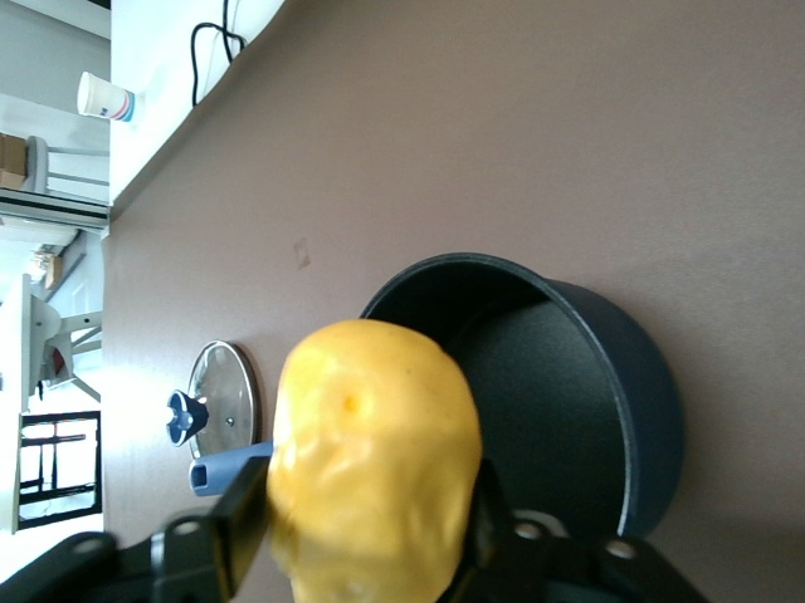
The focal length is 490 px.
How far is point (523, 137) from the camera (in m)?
0.316
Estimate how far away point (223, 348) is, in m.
0.590
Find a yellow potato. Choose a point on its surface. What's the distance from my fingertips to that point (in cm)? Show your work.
Where the fingertips would meet: at (373, 480), depth ≈ 16.4 cm
Yellow potato: at (375, 461), depth ≈ 12.4 cm
Ahead = object depth - fingertip depth = 12.4 - 16.4 = -4.0 cm
Right of the fingertips ≈ 0.3 cm
Down from the fingertips ≈ -1.9 cm
Straight-line distance = √(ahead² + right² + down²) = √((-4.0)² + 0.3² + (-1.9)²) = 4.4 cm
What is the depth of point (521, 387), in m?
0.298
